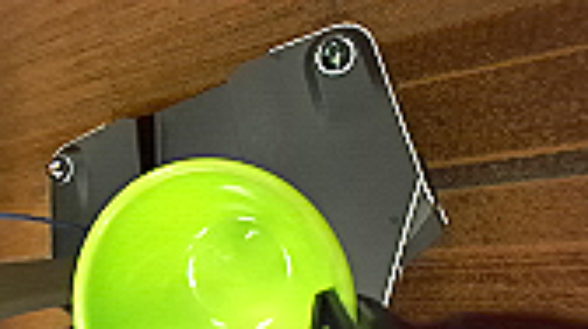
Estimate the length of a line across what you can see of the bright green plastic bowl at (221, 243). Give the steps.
Actual span: about 11.5 cm
Endpoints: (85, 243), (337, 243)
Span in pixels = 337 - 85 = 252 px
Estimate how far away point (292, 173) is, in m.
0.432
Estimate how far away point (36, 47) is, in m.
1.054
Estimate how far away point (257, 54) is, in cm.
77.4
